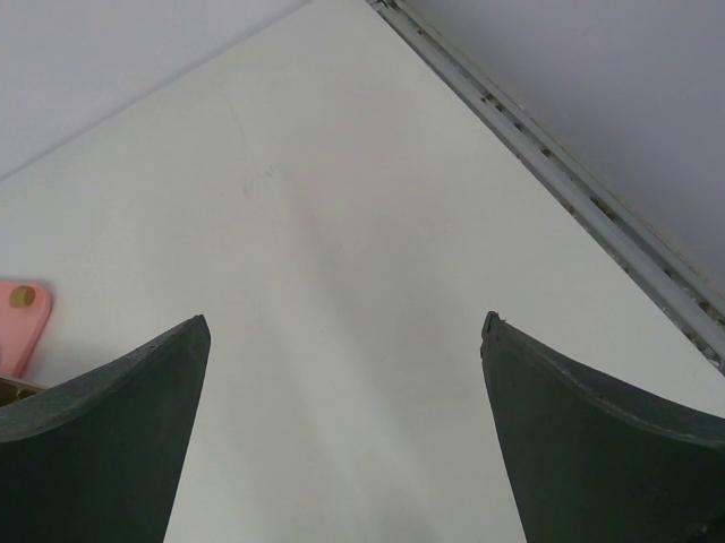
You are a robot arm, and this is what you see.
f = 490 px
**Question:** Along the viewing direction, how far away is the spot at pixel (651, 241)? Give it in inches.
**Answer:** 16.6 inches or so.

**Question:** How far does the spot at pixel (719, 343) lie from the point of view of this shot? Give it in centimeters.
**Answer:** I'd estimate 36.9 centimeters.

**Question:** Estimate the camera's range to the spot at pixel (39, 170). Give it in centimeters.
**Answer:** It's roughly 64.0 centimeters from the lens.

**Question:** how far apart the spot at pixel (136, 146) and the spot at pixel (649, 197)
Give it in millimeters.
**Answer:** It's about 571 millimeters.

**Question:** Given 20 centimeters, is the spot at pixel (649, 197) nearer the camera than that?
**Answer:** Nope

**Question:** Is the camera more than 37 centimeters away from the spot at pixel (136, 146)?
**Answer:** Yep

